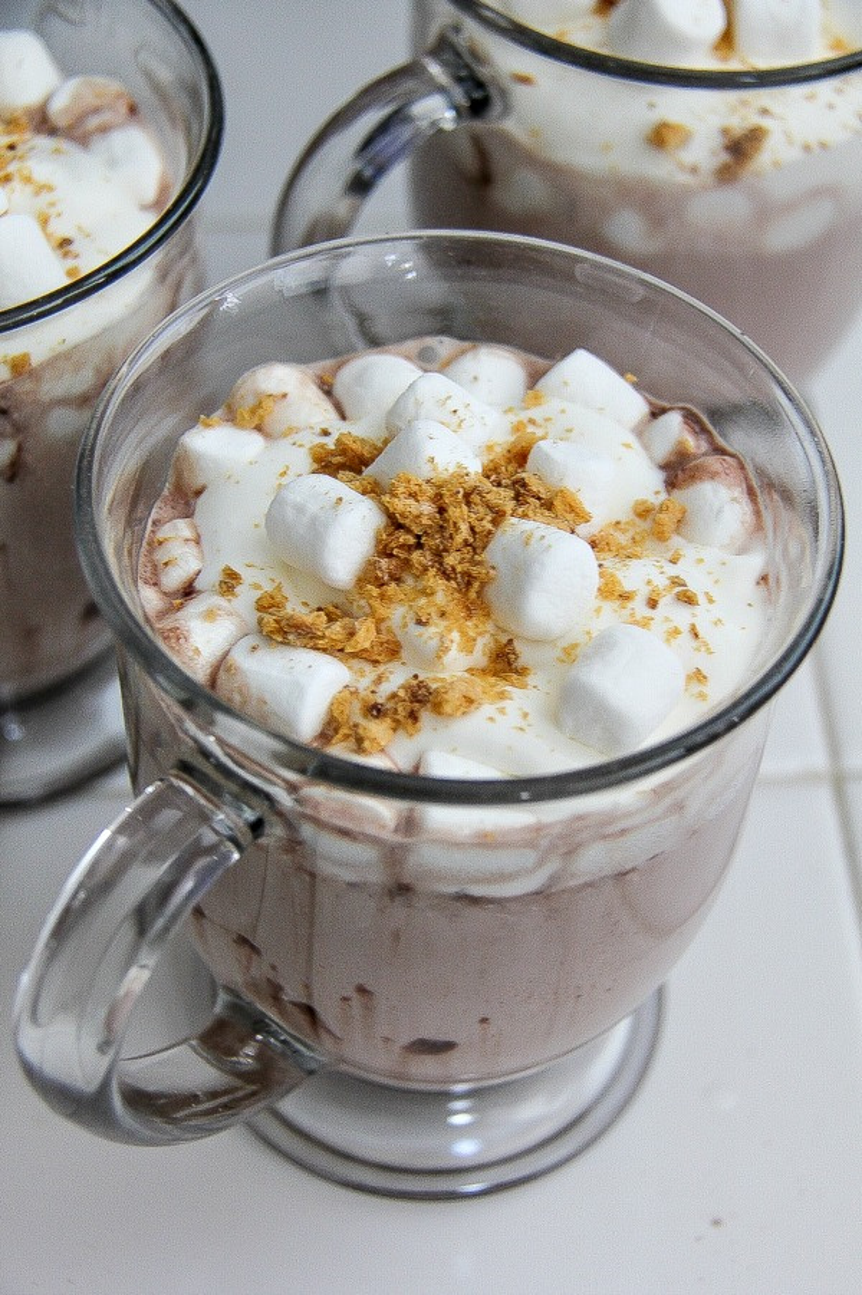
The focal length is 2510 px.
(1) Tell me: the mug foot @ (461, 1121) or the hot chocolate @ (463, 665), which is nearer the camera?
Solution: The hot chocolate
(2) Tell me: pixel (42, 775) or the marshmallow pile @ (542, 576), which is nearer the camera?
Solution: The marshmallow pile @ (542, 576)
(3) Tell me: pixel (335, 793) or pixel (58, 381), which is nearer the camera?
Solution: Pixel (335, 793)
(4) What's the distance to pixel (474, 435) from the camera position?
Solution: 35.2 cm
